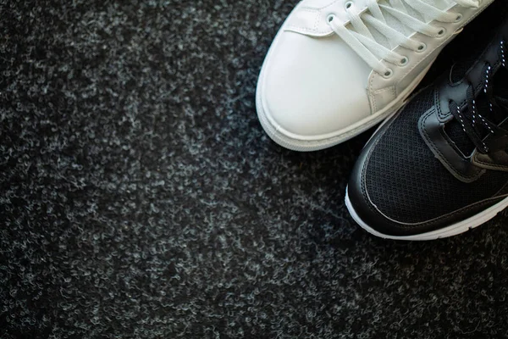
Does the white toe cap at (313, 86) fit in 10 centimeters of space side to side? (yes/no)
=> yes
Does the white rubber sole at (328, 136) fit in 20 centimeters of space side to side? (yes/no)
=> yes
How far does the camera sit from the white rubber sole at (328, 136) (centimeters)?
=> 52.7 centimeters
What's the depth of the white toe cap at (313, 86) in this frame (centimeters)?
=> 51.9 centimeters
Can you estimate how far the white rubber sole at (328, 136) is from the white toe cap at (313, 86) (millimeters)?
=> 38 millimeters
